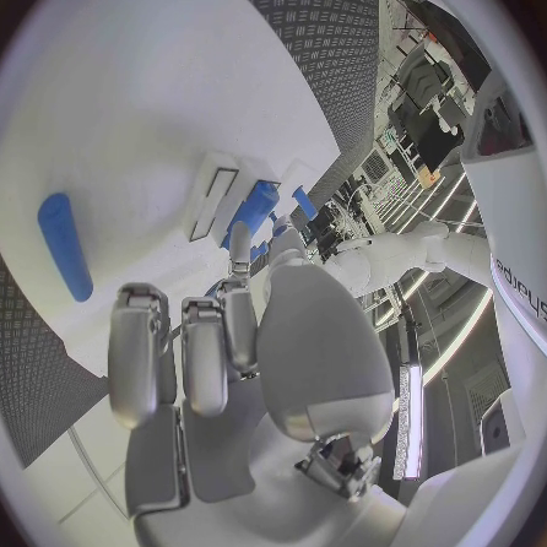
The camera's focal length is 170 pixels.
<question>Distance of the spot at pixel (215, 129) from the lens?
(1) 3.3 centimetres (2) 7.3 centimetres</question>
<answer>(2)</answer>
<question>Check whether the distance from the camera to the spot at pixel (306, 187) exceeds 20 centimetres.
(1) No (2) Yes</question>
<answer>(2)</answer>
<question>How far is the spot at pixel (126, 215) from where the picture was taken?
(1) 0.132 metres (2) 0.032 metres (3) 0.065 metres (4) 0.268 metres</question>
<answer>(3)</answer>
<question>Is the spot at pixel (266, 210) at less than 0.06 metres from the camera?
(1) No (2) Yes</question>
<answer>(1)</answer>
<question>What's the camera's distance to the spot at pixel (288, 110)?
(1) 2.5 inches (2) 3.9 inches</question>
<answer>(2)</answer>
